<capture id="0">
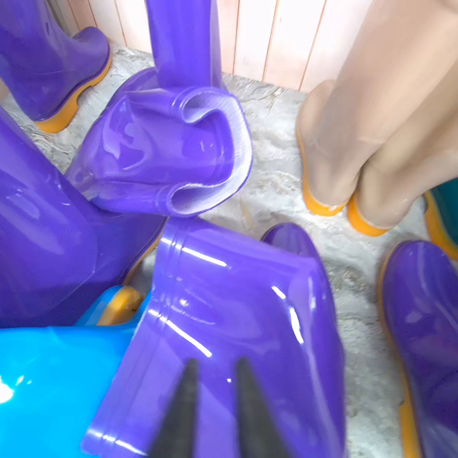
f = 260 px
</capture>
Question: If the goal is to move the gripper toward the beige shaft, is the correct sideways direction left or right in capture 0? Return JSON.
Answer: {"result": "right"}

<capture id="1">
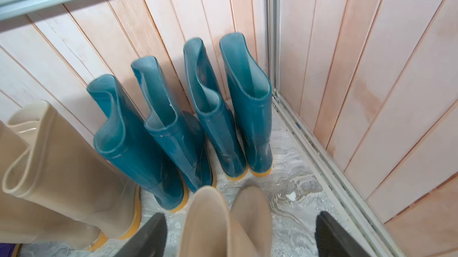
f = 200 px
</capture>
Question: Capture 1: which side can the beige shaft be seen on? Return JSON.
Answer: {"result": "left"}

